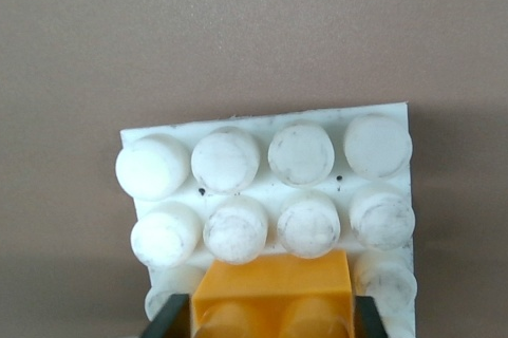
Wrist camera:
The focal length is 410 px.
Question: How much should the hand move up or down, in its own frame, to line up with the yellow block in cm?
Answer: 0.4 cm up.

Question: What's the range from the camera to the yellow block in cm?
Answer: 15.6 cm.

